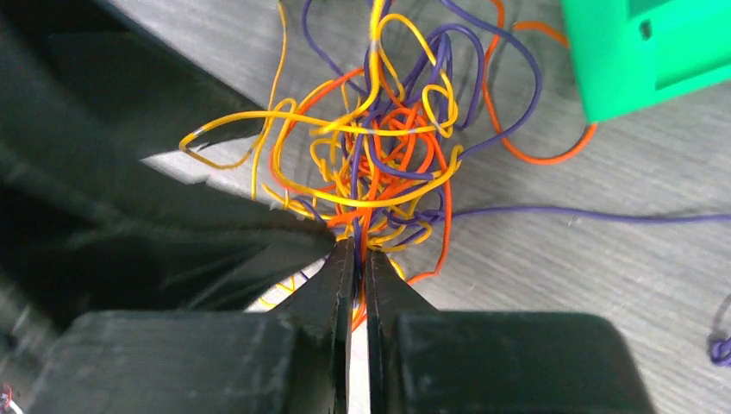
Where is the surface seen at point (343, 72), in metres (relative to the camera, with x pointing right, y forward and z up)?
(-0.011, 0.162, 0.059)

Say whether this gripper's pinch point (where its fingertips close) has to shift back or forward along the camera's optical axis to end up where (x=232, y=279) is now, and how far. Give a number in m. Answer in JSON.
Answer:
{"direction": "back", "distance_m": 0.038}

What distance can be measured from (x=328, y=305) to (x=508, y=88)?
0.104m

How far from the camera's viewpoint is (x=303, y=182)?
18.4 cm

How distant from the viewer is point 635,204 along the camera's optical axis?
0.418 ft

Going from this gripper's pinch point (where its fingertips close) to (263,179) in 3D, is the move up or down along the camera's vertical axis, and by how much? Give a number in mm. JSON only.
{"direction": "up", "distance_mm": 32}

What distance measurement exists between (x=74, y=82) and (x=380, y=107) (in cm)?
10.0

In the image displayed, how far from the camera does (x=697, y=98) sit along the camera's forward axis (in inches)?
4.52

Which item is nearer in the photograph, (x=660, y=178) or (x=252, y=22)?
(x=660, y=178)

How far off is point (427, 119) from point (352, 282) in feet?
0.220

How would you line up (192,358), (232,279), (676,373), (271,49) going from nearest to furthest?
(192,358) < (232,279) < (676,373) < (271,49)

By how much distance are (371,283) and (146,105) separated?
10.5cm

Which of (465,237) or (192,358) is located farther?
(465,237)

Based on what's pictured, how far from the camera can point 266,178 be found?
19.1 cm

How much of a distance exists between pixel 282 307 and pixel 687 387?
14.9cm

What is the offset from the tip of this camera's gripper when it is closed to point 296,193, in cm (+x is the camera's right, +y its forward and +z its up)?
(-3.2, 3.4, 2.4)

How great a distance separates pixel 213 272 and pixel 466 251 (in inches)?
3.91

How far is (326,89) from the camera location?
0.157 meters

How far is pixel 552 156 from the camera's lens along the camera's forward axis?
5.31 inches

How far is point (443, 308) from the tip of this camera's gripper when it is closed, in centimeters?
4.9

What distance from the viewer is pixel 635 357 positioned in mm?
138

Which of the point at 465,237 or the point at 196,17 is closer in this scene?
the point at 465,237

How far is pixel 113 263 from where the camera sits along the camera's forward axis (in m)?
0.082

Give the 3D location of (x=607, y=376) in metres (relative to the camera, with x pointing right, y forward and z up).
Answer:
(0.020, 0.031, -0.014)

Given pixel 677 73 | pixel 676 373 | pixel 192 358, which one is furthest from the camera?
pixel 676 373

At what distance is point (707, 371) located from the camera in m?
0.129

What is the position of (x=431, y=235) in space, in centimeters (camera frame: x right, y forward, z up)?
(2.7, 16.1, -1.1)
